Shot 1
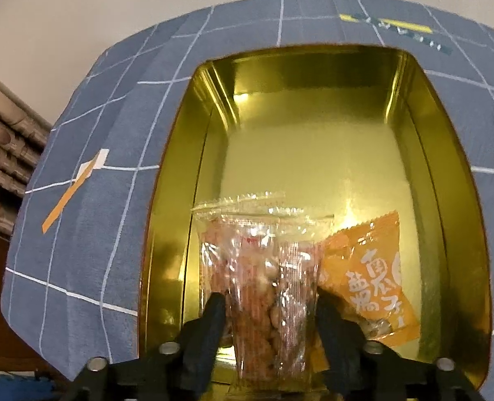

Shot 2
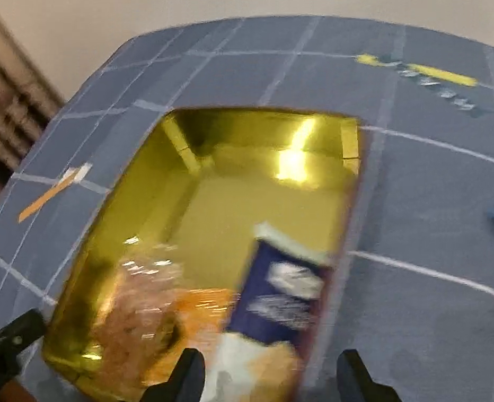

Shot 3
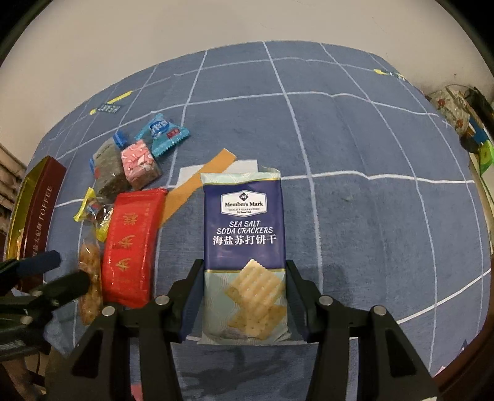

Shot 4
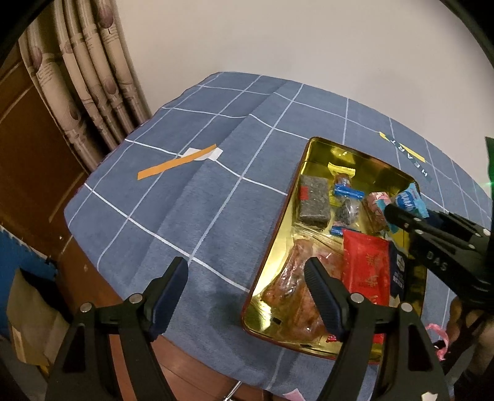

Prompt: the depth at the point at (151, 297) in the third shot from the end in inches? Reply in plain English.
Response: Somewhere near 7.5in.

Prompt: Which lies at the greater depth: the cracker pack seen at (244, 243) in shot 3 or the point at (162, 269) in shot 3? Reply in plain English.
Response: The point at (162, 269) in shot 3 is further.

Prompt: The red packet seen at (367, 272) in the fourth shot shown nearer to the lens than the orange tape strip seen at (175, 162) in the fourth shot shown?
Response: yes

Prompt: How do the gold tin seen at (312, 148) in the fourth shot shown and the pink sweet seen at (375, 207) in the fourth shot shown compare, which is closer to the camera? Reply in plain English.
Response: the pink sweet

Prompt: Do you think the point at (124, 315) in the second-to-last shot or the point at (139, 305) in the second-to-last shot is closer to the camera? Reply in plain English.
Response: The point at (124, 315) in the second-to-last shot.

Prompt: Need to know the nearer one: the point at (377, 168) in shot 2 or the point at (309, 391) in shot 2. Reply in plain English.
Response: The point at (309, 391) in shot 2, it seems.

